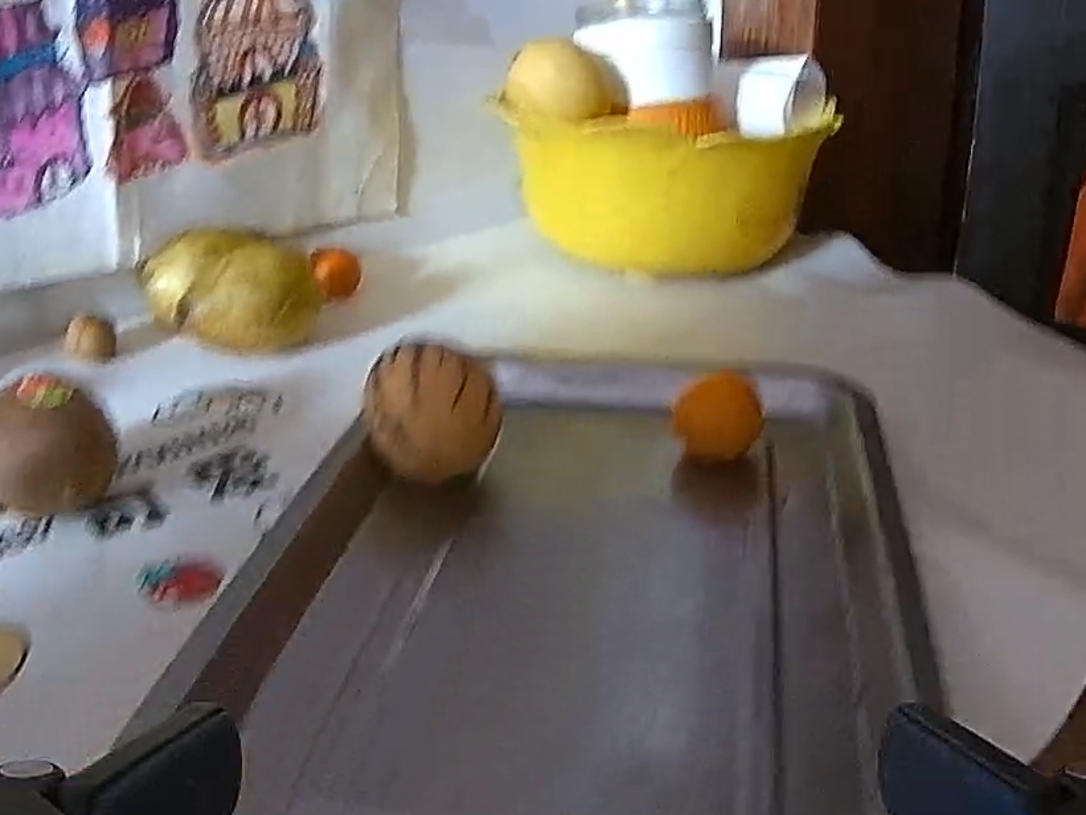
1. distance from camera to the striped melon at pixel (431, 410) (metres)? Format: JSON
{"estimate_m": 0.344}
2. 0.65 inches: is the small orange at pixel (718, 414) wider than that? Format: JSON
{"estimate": true}
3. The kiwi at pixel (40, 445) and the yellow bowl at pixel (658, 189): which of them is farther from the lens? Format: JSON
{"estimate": "yellow bowl"}
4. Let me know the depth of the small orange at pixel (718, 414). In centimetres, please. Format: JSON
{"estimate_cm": 37.1}
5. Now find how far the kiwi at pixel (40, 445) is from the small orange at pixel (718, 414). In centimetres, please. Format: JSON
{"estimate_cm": 25.0}
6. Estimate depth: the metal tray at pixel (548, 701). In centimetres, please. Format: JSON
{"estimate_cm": 26.9}
